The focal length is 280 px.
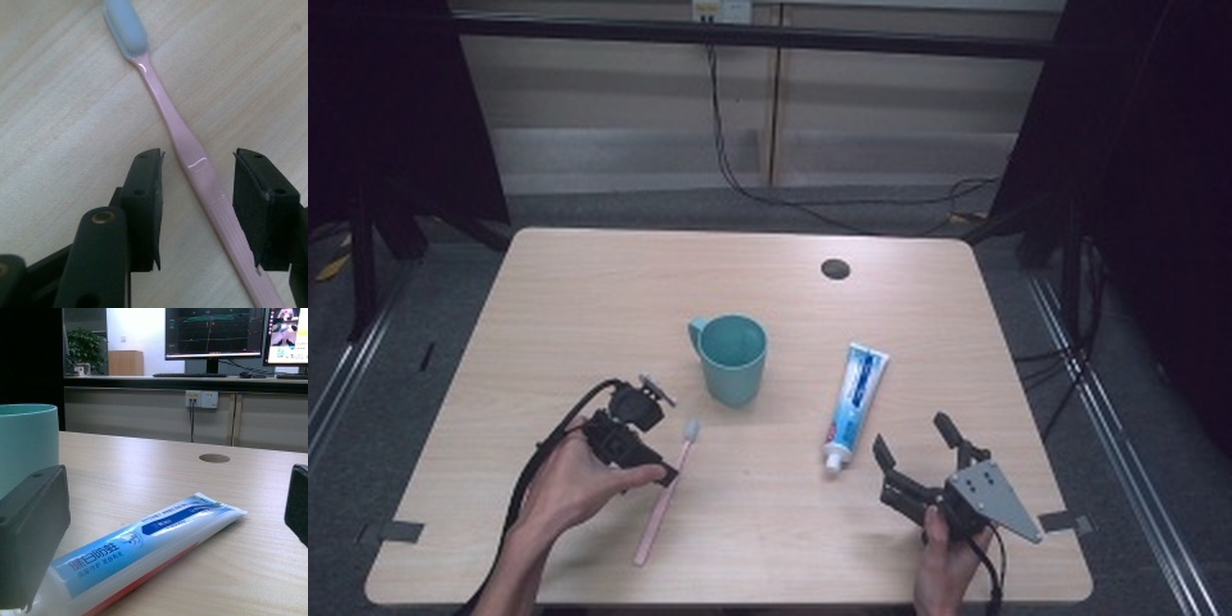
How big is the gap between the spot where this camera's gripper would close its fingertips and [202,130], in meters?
0.029

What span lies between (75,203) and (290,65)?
0.418 ft

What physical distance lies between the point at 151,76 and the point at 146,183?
6.8 centimetres

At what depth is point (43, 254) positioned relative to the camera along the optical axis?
124 millimetres

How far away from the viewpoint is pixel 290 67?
0.463ft

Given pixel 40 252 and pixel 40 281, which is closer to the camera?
pixel 40 281

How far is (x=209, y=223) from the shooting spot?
134mm

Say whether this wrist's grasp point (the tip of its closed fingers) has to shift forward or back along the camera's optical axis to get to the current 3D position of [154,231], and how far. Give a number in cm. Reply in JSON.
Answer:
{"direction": "back", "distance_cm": 3.7}

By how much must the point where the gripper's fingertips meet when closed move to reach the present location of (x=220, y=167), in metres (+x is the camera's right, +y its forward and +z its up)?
(0.015, 0.022, 0.001)

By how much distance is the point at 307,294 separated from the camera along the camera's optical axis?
64 mm

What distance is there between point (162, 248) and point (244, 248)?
41mm

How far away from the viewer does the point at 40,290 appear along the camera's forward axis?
0.204 feet

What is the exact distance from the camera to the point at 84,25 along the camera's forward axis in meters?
0.128

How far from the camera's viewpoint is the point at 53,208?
0.125 m

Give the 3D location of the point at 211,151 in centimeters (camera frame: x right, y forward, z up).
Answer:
(2.8, 13.5, 0.1)

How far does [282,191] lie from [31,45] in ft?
0.386

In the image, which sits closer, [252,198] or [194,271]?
[252,198]

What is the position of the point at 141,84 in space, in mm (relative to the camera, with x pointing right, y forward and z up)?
(-5, 131, 33)

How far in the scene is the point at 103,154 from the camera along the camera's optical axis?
12.8 cm

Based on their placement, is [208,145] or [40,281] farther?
[208,145]

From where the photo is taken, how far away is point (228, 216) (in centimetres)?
13.4

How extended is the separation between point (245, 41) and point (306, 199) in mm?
87

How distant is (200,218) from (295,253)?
0.213ft

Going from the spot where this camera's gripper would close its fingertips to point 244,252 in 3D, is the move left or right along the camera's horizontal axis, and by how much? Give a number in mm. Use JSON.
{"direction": "right", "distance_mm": 28}

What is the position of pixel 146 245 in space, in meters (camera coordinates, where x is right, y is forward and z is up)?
(-0.002, 0.074, -0.024)
